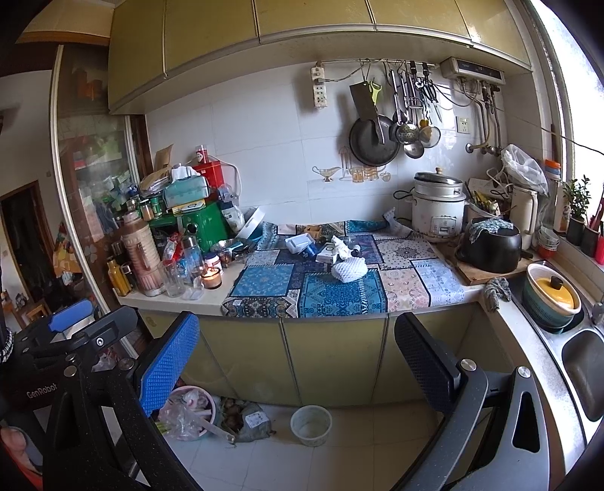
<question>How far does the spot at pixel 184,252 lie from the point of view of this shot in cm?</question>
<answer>About 77.9cm.</answer>
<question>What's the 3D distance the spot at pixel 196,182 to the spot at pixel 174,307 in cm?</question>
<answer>About 52.9cm.</answer>
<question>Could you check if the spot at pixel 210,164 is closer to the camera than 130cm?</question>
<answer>Yes.</answer>
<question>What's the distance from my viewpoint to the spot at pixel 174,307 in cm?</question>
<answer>About 75.0cm.</answer>
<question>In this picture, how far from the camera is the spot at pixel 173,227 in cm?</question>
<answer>About 91.3cm.</answer>
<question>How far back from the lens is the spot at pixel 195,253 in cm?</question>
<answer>About 80.0cm.</answer>
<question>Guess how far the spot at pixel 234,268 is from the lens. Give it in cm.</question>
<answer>About 91.4cm.</answer>
